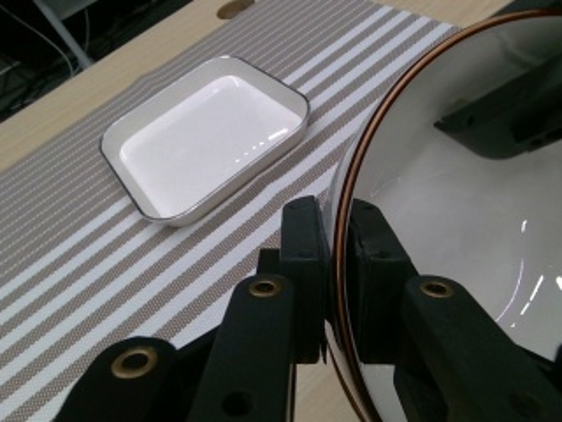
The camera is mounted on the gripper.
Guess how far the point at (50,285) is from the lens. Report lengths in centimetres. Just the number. 28.2
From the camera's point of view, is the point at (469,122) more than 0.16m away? Nope.
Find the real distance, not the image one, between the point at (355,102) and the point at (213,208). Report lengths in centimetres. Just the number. 14.1
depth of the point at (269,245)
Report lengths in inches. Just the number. 9.8
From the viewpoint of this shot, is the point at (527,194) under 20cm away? Yep.
